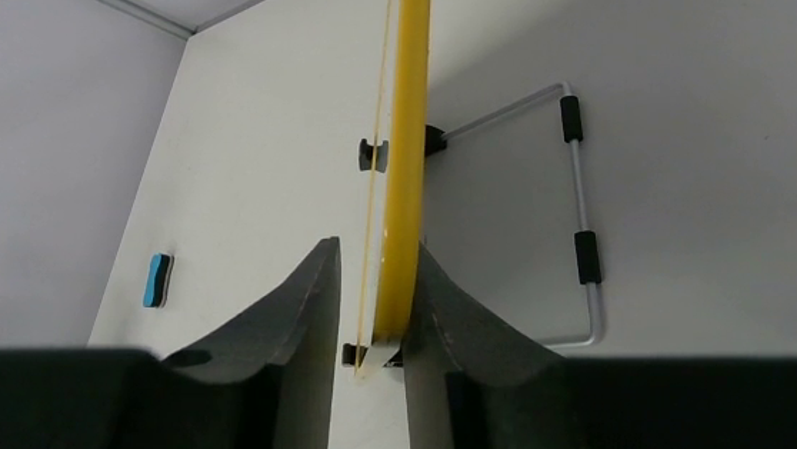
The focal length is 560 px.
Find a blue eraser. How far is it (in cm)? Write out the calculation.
Location: (162, 263)
Endpoints: (153, 306), (163, 253)
Apparent size = √((163 - 153)² + (306 - 253)²) = 54 px
Actual size ≈ 7.2 cm
Distance from the camera = focal length × actual size / apparent size = 560 × 7.2 / 54 = 74.7 cm
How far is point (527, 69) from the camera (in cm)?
35.7
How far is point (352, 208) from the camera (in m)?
0.467
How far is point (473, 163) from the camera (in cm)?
37.0
